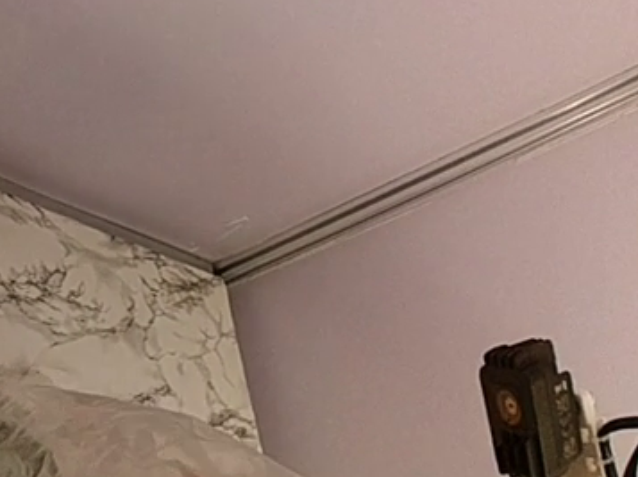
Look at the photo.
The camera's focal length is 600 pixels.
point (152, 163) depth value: 61.3 cm
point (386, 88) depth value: 62.0 cm
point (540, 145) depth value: 76.6 cm
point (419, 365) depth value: 75.7 cm
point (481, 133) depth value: 76.3 cm
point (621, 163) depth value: 71.8 cm
